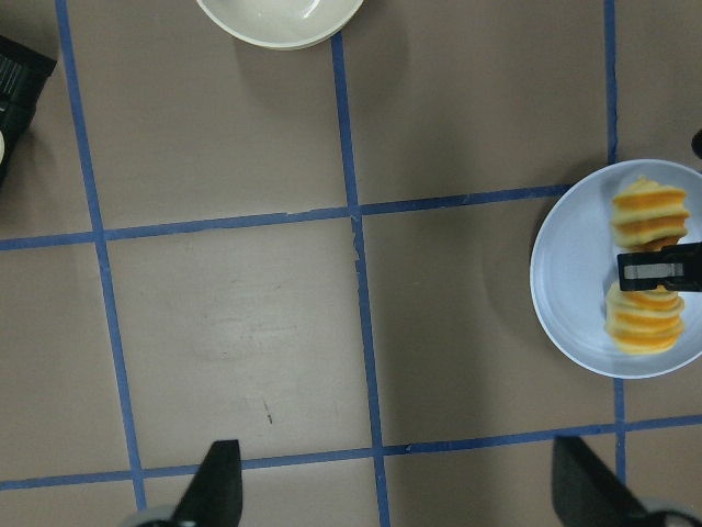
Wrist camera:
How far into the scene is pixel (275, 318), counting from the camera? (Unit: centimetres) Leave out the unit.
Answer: 48.7
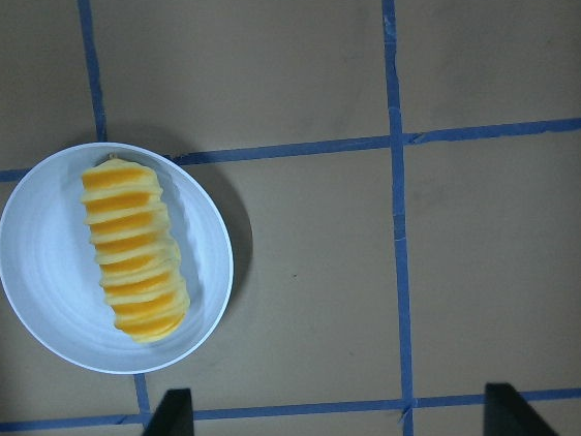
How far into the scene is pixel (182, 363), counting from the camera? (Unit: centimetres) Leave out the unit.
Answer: 44.7
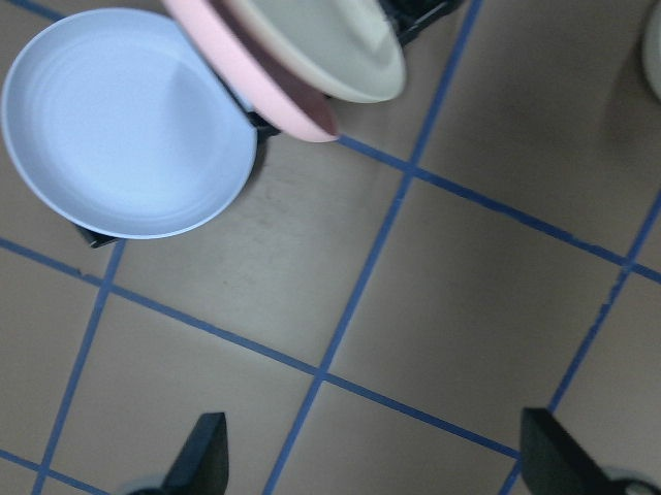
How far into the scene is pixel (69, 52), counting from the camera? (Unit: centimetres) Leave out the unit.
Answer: 41.9
